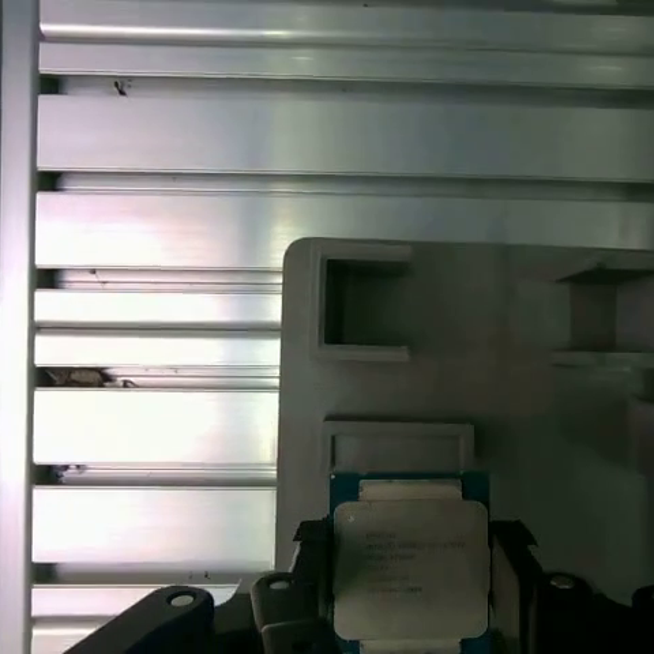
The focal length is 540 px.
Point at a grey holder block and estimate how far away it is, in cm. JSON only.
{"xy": [338, 266], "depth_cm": 19.0}
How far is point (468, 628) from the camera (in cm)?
14.2
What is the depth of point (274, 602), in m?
0.101
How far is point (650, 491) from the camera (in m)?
0.218
